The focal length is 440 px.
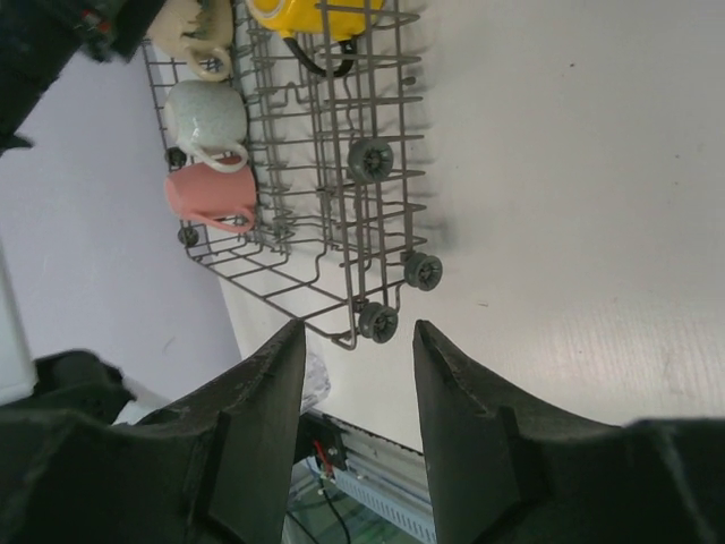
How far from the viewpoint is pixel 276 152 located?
566 mm

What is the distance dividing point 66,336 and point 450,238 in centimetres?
75.2

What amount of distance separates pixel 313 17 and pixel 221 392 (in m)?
0.325

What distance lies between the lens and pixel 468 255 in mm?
367

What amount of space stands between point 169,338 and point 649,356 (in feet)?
2.788

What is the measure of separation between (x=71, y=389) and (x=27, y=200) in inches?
19.63

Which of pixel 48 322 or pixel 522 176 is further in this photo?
pixel 48 322

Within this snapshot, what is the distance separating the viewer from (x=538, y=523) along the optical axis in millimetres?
54

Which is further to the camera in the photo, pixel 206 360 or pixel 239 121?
pixel 206 360

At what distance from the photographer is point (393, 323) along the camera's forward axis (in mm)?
344

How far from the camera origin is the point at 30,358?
16.68 inches

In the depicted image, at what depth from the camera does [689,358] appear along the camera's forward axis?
0.844 feet

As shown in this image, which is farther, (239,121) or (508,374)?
(239,121)

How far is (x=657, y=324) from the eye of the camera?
26.6 cm

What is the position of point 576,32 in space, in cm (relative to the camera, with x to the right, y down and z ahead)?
(12.3, -14.1, 25.7)

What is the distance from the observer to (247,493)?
0.071 meters

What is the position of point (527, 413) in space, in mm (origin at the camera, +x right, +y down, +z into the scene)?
(27, 23, 73)
